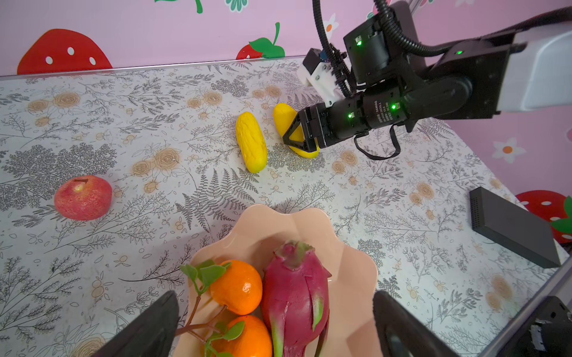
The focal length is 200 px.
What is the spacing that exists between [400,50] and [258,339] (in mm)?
311

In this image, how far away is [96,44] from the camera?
37.5 cm

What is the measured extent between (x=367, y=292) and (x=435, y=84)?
0.233 metres

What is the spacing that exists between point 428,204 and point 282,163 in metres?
0.316

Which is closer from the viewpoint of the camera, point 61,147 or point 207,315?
point 207,315

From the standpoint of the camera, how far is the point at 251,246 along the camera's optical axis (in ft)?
0.882

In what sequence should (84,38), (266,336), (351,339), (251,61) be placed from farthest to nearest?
(251,61) > (84,38) > (351,339) > (266,336)

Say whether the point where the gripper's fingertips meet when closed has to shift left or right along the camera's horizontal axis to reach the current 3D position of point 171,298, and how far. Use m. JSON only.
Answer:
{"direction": "left", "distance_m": 0.046}

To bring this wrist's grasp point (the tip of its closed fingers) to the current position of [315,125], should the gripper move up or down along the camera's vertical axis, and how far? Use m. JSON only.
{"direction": "up", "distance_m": 0.134}

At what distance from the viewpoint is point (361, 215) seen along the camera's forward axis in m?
0.377

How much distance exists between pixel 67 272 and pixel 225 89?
0.406 meters

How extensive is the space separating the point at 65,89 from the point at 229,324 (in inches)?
20.20

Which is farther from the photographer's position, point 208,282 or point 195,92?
point 195,92

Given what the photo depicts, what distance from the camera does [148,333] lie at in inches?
2.79

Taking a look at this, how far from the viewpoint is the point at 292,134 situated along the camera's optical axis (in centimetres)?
33.3

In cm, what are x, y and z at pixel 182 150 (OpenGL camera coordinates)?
(-17.9, 5.9, -37.3)

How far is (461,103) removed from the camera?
18.7 cm

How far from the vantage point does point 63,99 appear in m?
0.380

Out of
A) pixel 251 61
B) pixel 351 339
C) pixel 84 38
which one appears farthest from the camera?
pixel 251 61

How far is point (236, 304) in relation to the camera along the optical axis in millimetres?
216

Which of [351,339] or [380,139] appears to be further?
[380,139]

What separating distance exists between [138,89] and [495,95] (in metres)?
0.558

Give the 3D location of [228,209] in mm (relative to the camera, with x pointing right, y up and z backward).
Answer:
(-86, -39, -337)

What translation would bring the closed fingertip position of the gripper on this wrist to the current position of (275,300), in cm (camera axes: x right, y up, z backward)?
(-0.3, -6.6, -12.3)

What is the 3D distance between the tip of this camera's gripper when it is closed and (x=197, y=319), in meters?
0.173

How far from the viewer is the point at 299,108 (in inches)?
19.11

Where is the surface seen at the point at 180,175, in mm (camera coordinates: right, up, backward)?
(-172, 16, -350)
